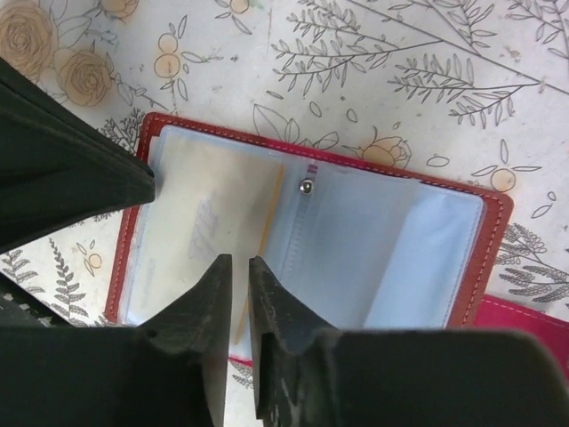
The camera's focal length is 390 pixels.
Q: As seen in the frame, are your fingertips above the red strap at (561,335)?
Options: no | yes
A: yes
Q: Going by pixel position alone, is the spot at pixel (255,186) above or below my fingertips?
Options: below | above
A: above
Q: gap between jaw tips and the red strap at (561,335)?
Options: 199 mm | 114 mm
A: 114 mm
